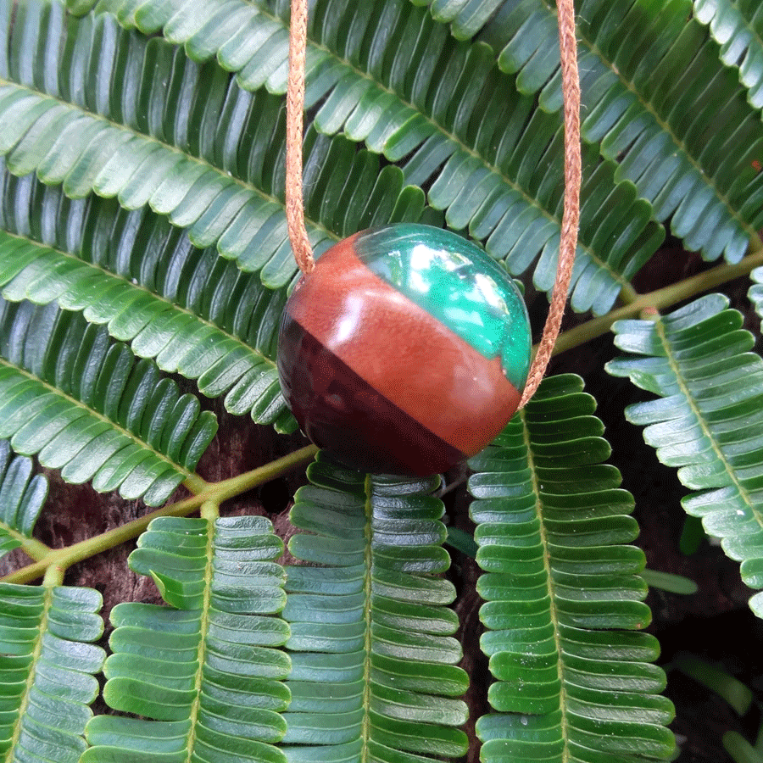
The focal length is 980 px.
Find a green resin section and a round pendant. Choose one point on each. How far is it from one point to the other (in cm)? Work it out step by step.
Green resin section: at (453, 289), depth ≈ 8.4 cm
Round pendant: at (403, 349), depth ≈ 8.2 cm
Offset across the image ≈ 0.7 cm
Depth offset = 8.4 − 8.2 = 0.2 cm
Distance = √(offset across the image² + depth offset²) = √(0.7² + 0.2²) = 0.7 cm
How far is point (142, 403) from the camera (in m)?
0.108
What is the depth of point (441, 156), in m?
0.107
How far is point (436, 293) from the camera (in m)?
0.083
